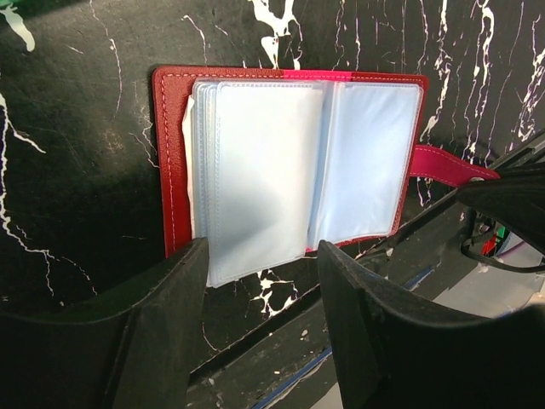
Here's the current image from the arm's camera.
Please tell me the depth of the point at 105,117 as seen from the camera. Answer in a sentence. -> By my estimate, the point at 105,117 is 0.119 meters from the camera.
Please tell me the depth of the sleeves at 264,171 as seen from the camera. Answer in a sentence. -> By my estimate, the sleeves at 264,171 are 0.155 meters from the camera.
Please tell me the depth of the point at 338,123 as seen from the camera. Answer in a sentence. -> By my estimate, the point at 338,123 is 0.171 meters from the camera.
